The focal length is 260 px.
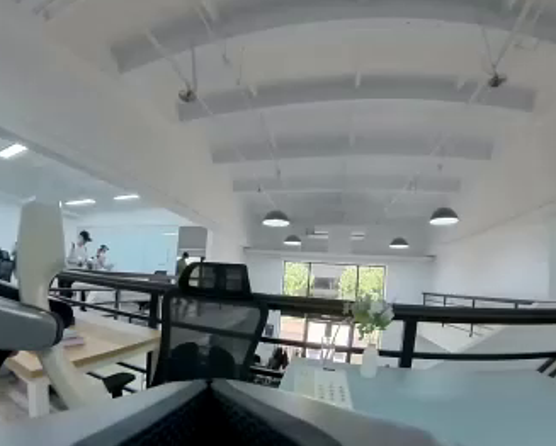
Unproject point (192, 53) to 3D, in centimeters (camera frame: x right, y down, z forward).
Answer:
(-84.6, -192.9, 255.0)

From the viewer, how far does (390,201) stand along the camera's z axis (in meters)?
6.382

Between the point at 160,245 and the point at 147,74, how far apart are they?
3.632m

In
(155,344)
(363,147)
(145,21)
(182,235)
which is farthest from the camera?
(182,235)

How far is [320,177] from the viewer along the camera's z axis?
600.5 centimetres

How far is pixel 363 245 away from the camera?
6.965m

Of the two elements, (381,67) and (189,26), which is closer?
(189,26)

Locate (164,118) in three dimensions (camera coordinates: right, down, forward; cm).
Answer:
(-183.0, -182.4, 394.0)

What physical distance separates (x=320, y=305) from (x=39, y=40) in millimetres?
3863

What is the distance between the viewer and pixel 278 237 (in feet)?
23.014

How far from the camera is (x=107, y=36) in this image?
227.0 cm

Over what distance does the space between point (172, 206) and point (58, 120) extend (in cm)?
264.7

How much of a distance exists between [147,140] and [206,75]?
56.25 inches

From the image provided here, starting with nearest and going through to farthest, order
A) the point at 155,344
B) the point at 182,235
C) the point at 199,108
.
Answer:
the point at 155,344, the point at 199,108, the point at 182,235

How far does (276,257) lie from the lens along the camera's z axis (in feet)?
22.902

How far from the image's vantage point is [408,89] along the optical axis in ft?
11.404

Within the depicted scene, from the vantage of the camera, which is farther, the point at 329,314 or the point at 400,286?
the point at 400,286

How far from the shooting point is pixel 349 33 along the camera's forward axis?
2653 millimetres

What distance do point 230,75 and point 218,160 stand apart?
2214 millimetres

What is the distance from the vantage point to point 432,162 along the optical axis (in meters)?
4.974

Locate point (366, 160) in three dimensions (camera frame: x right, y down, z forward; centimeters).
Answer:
(179.5, -125.0, 528.8)

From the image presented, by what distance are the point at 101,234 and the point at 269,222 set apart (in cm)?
414.5

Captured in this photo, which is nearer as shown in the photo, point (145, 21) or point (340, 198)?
point (145, 21)
